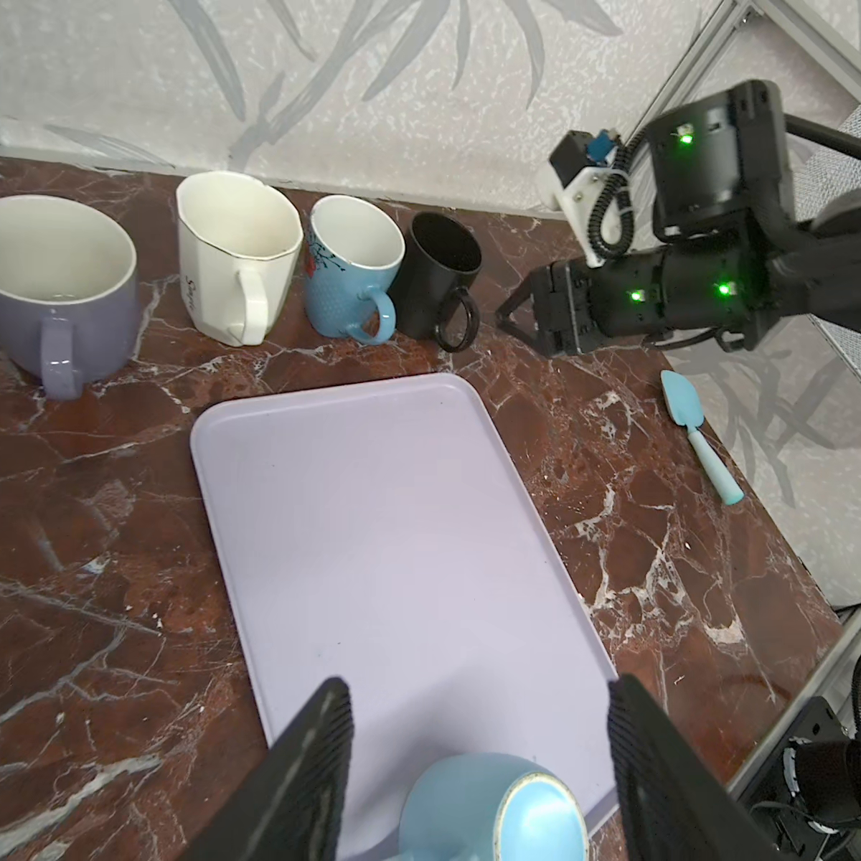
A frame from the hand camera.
Prompt: Across and up/down, how far is the upturned blue mug near 488,811 from where the TCP is pointing? Answer in a sentence.
Response: 0.6 centimetres to the right and 18.8 centimetres down should do it.

Prompt: How far should the hand move laterally to line up with the lilac tray near 390,520? Tell me briefly.
Response: For the lilac tray near 390,520: 7.2 centimetres to the left.

Prompt: How deep is the upturned blue mug near 488,811 relative to the fingertips, in the gripper's pointing direction? Tell me briefly.
Response: 7.8 centimetres ahead.

